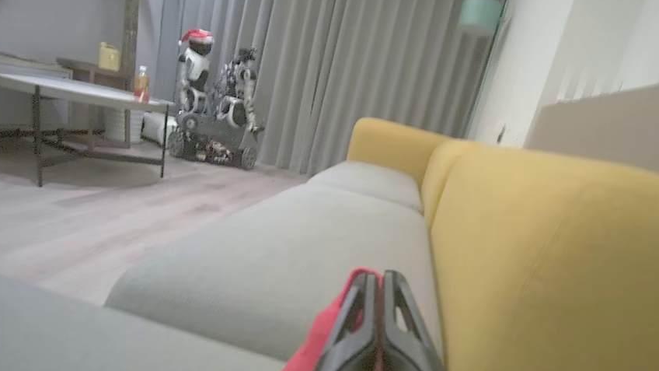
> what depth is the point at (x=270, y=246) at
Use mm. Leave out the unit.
775
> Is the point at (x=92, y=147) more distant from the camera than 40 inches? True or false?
true
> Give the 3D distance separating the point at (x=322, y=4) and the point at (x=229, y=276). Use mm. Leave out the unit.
3567
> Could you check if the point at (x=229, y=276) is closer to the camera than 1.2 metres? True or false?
true
